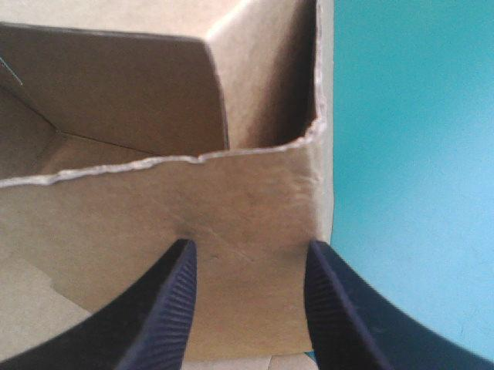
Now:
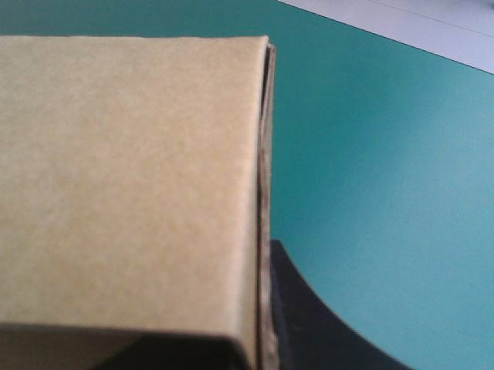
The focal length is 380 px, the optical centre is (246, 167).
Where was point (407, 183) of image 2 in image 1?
[463, 78]
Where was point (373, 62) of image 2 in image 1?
out of view
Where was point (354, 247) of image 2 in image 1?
[397, 135]
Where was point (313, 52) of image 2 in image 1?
out of view
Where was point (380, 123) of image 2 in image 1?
[445, 21]
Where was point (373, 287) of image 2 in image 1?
[409, 167]
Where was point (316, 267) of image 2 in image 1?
[357, 150]
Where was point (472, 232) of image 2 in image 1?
out of view
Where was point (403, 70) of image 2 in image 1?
out of view
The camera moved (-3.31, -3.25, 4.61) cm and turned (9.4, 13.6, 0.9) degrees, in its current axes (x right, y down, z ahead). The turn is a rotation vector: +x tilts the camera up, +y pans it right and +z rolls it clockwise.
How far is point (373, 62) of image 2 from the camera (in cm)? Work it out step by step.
Same point in image 1: out of view, so can't triangulate
Depth by eye ≈ 41.1 cm
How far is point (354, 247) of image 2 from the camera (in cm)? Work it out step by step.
Same point in image 1: (397, 135)
Lens distortion: small
With the camera's turn undone = (397, 135) rotated by (-9.4, -13.6, -0.9) degrees = (300, 196)
Parallax in x = 300 - 354 = -54 px
Pixels from centre = 300 - 246 = 54 px
Depth = (focal length * move right - pixels from centre * move ahead) / parallax = (380 * (-3.31) - 54 * 4.61) / (-54) = (-1257.8 - 248.94) / (-54) = -1506.74 / (-54) = 27.9 cm
